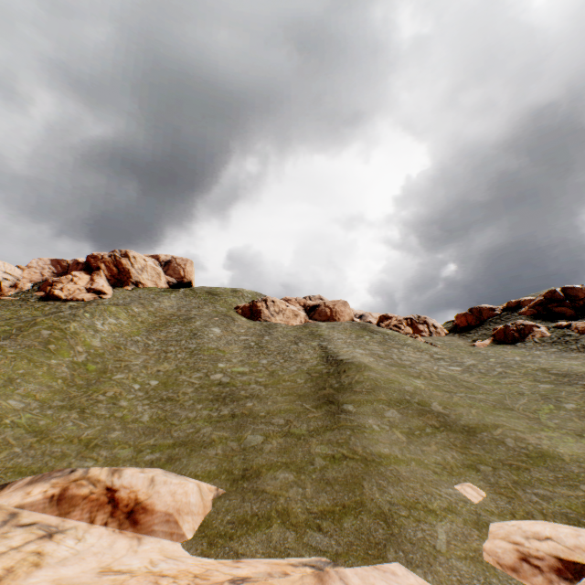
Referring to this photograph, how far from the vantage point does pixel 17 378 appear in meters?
22.5

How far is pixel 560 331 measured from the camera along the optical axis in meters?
38.7

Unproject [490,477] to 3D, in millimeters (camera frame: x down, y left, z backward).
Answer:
(7969, -8520, -12594)

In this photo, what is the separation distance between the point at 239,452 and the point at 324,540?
7.35 metres

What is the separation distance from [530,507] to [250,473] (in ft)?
36.2

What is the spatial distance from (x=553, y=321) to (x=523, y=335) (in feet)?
22.9

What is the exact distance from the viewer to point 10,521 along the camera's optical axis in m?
8.47

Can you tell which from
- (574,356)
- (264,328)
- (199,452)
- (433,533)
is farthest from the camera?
(264,328)

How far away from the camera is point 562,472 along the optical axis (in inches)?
485

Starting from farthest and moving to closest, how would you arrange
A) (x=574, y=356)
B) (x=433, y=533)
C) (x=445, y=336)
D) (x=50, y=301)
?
(x=50, y=301) > (x=445, y=336) > (x=574, y=356) > (x=433, y=533)

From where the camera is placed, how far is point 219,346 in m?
38.5

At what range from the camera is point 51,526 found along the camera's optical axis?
8.88 metres

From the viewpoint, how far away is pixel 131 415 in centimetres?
2100

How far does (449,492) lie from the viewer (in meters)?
11.6

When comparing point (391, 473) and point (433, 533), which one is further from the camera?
point (391, 473)

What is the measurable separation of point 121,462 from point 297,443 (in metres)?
9.38

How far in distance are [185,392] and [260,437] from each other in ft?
36.4

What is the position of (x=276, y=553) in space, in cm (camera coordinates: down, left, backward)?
(817, 50, -916)

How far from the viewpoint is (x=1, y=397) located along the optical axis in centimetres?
1986

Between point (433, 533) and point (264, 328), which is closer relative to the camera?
point (433, 533)

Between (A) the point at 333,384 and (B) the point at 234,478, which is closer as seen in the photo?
(B) the point at 234,478

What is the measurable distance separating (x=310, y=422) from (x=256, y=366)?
1435 cm

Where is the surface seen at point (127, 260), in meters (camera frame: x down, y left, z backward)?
(-8.17, 41.56, -73.69)
